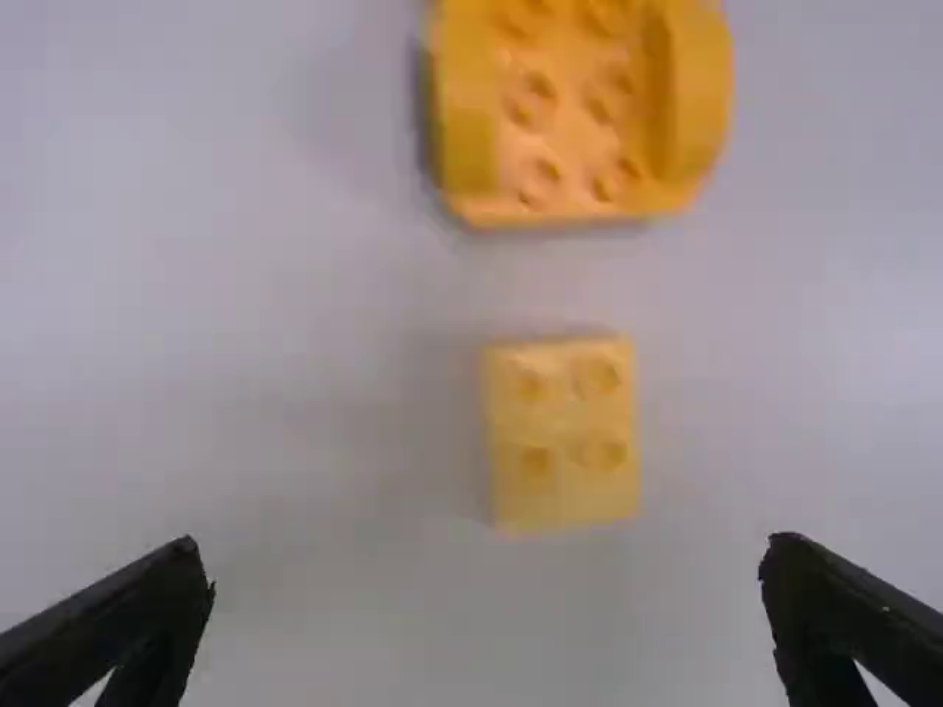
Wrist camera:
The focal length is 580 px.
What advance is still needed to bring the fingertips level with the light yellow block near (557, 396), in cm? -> 4.1
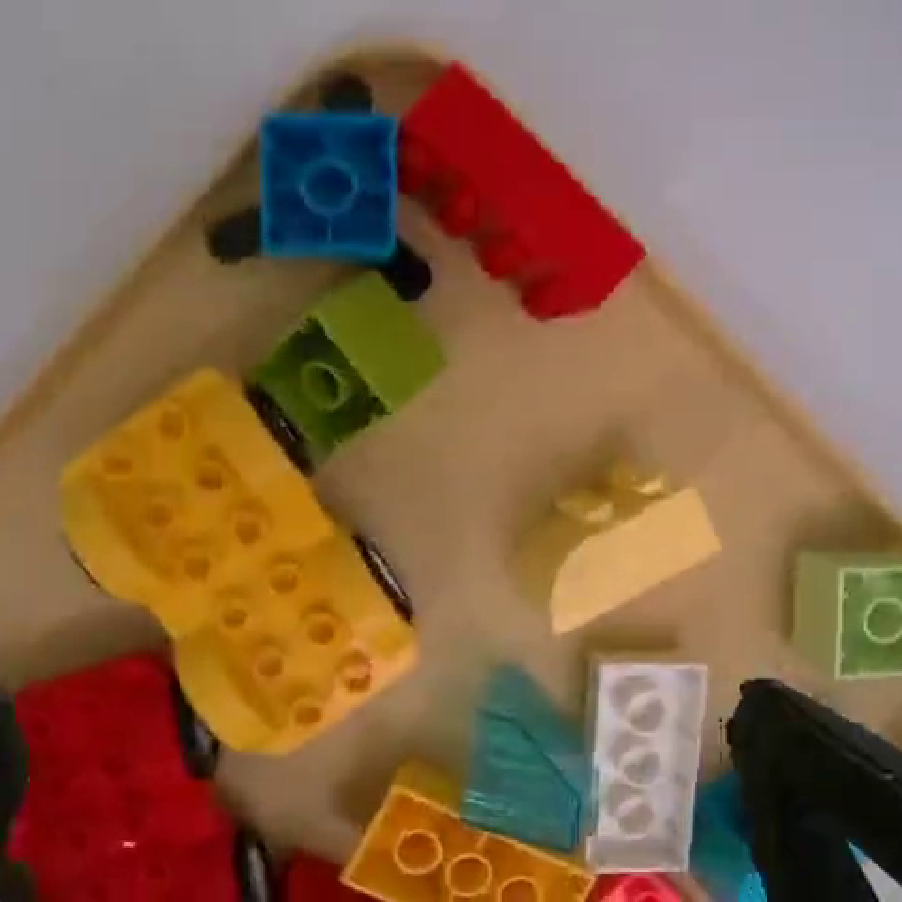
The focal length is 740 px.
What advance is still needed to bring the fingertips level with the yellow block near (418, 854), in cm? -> 6.3
